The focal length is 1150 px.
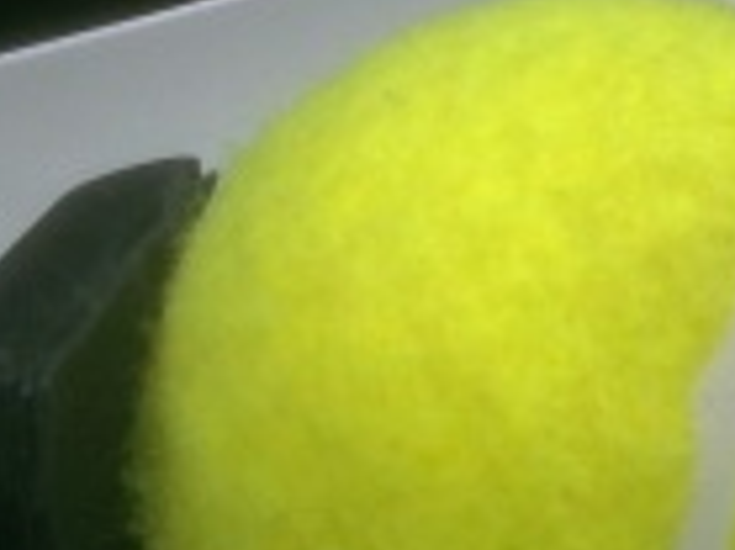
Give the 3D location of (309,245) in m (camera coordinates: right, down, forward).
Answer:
(-0.003, -0.002, 0.069)

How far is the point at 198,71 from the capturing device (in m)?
0.30

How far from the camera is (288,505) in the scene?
6.8 centimetres

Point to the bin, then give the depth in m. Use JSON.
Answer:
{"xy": [155, 87], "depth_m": 0.302}

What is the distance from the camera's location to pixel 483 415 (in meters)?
0.06

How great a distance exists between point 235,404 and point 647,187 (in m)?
0.03

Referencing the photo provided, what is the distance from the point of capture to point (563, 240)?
6.4cm

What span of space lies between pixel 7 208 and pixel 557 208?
0.26 m

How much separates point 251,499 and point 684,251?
0.03 meters

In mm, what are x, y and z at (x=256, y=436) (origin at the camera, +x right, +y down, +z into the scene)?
(-6, 9, 69)

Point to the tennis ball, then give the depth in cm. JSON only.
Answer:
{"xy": [631, 393], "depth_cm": 6.2}

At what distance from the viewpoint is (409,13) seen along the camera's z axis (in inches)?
12.70

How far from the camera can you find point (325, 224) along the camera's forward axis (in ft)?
0.23

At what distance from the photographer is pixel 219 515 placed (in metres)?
0.07

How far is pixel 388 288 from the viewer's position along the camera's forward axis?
2.59 inches
